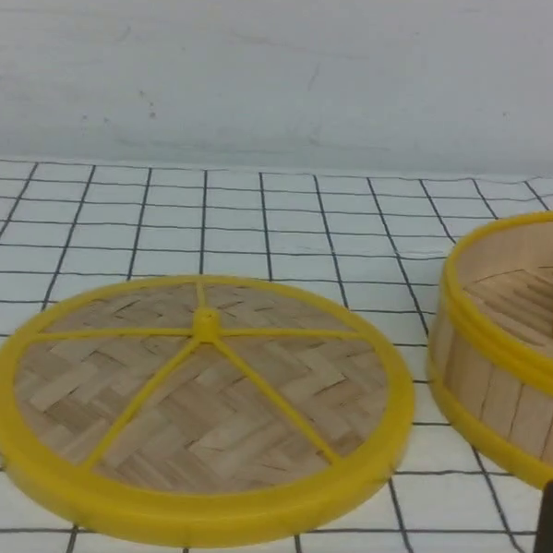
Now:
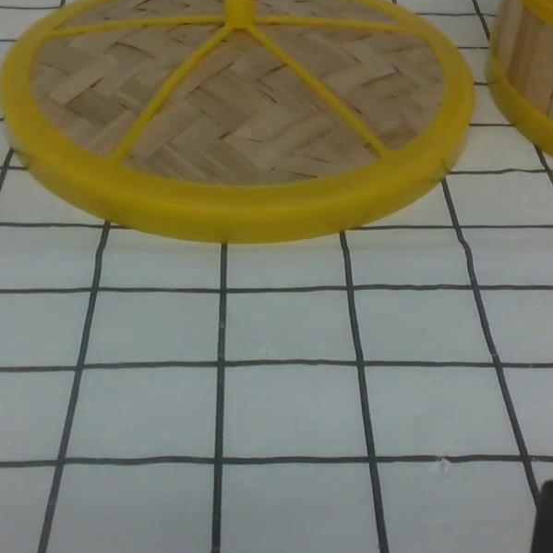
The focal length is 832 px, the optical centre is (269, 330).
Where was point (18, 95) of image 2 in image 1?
[2, 399]
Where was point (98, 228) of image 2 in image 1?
[66, 533]
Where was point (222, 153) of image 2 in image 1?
[187, 460]
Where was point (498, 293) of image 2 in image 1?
out of view
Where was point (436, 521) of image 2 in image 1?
out of view
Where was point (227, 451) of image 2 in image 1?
out of view
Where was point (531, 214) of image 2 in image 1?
[470, 518]
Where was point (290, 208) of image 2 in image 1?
[248, 516]
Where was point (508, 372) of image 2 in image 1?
out of view
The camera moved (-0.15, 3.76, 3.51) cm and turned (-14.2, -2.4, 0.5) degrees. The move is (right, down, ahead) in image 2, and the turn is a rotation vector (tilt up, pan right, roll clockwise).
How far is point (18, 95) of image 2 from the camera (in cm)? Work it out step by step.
Same point in image 1: (2, 399)
Lens distortion: small
Without the rotation = (2, 399) rotated by (14.2, 2.4, -0.5) degrees = (37, 194)
Parallax in y = 194 - 95 = 99 px
Pixels from centre = 194 - 330 = -136 px
Depth = (focal length * move down - pixels from centre * move ahead) / parallax = (832 * 3.76 - (-136) * 3.51) / 99 = (3128.32 - (-477.36)) / 99 = 3605.68 / 99 = 36.4 cm
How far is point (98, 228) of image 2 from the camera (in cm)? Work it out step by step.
Same point in image 1: (66, 533)
Lens distortion: small
Without the rotation = (66, 533) rotated by (14.2, 2.4, -0.5) degrees = (109, 324)
Parallax in y = 324 - 228 = 96 px
Pixels from centre = 324 - 330 = -6 px
Depth = (focal length * move down - pixels from centre * move ahead) / parallax = (832 * 3.76 - (-6) * 3.51) / 96 = (3128.32 - (-21.06)) / 96 = 3149.38 / 96 = 32.8 cm
